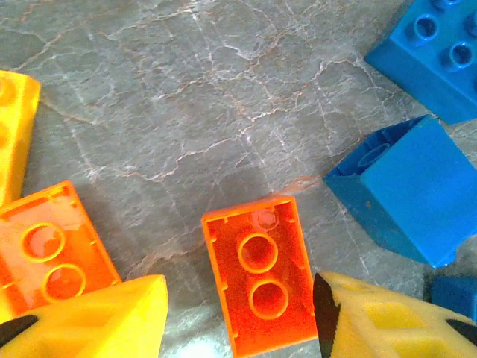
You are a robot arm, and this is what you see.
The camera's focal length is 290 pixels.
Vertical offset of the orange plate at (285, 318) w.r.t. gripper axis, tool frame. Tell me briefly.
Around 2.2cm down, I think.

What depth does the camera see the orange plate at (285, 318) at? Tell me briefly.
Looks like 10.8cm.

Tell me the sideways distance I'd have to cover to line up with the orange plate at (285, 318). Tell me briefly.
1.8cm right, more or less.

